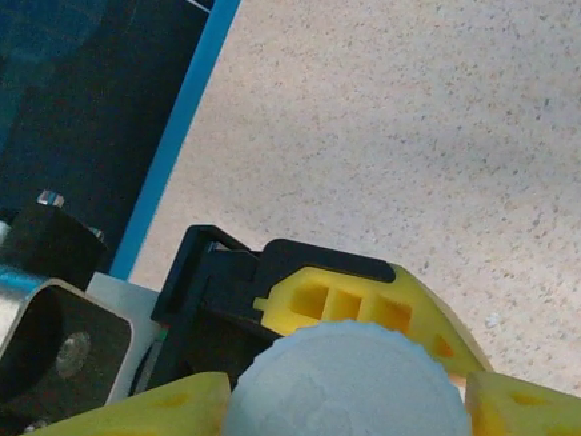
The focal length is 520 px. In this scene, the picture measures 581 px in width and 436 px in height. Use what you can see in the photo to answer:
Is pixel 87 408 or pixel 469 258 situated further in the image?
pixel 469 258

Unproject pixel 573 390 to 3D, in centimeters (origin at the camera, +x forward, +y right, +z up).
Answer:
(29.1, 16.5, -10.1)

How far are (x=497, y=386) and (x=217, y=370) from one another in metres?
0.101

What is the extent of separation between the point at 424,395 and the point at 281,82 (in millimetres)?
502

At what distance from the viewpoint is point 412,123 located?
418 millimetres

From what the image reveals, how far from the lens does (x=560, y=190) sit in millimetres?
321

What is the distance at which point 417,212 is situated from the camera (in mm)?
396

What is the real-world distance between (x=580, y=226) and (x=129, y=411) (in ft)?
1.009

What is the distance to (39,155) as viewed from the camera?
25.44 inches

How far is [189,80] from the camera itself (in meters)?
0.701

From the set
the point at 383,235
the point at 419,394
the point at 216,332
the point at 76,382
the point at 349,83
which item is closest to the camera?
the point at 419,394

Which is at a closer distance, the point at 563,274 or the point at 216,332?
the point at 216,332

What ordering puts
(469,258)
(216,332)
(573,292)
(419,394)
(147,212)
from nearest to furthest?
(419,394) < (216,332) < (573,292) < (469,258) < (147,212)

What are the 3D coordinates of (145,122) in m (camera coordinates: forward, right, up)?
(0.713, -0.191, 0.128)

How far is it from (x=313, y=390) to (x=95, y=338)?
0.064 meters

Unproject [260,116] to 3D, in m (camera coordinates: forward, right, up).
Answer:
(0.565, -0.031, 0.109)

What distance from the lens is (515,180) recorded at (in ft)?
1.130

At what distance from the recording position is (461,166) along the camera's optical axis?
1.236 feet

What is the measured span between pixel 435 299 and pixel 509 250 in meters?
0.226

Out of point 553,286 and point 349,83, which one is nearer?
point 553,286

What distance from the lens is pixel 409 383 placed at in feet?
0.265

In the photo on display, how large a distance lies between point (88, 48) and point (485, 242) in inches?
20.49

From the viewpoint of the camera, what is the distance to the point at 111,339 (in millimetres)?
129
